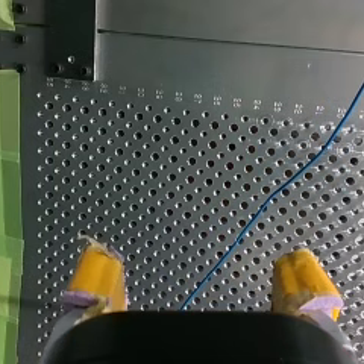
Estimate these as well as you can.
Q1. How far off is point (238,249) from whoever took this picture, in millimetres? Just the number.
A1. 491

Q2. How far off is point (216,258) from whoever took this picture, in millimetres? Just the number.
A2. 499

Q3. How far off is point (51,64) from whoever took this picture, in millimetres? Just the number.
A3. 483

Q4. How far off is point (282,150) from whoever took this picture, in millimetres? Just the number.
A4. 456

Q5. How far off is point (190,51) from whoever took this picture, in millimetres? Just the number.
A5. 453

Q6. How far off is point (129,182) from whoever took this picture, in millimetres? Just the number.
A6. 499

